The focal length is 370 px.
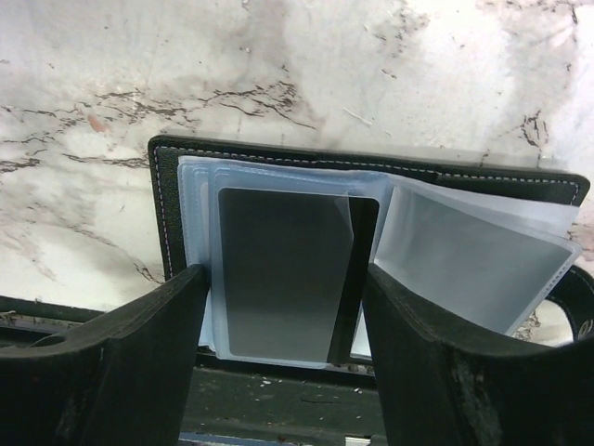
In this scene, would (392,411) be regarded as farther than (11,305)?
No

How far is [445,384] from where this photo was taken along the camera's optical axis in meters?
0.066

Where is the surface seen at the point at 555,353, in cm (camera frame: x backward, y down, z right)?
(-4.1, 1.5, 2.9)

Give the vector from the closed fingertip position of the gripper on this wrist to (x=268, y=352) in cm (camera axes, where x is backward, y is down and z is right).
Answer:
(-1.2, 3.7, -0.8)

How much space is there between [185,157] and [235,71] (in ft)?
0.112

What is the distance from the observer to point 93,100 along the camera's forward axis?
0.400ft

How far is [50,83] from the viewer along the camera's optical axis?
0.119 metres

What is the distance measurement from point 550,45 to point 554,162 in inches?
1.66

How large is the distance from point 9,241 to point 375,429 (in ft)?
0.720

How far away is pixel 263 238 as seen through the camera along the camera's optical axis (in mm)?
132

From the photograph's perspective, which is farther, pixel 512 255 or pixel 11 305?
pixel 11 305

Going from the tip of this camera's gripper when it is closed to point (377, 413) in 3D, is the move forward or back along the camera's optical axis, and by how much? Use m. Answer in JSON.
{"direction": "forward", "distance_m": 0.067}

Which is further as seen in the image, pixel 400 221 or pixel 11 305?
pixel 11 305

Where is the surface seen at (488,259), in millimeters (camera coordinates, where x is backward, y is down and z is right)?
(-140, 13, 73)

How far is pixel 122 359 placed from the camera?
0.249ft

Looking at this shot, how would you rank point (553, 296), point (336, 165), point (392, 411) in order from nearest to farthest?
1. point (392, 411)
2. point (336, 165)
3. point (553, 296)

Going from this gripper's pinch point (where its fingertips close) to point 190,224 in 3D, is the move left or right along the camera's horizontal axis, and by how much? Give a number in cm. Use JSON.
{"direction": "left", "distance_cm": 3.4}

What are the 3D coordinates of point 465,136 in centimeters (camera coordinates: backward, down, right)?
(-13.0, -3.2, 6.0)

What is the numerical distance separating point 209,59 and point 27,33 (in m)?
0.056

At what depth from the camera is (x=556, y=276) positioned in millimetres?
136

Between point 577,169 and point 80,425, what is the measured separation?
0.172 m

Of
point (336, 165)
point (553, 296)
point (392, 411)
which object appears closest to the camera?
point (392, 411)

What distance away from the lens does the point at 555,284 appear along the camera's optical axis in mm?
138

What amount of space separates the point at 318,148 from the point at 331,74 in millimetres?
25

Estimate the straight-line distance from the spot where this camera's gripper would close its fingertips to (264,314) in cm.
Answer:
1.9

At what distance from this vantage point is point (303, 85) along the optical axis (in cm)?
12.1

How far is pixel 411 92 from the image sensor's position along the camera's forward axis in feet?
0.402
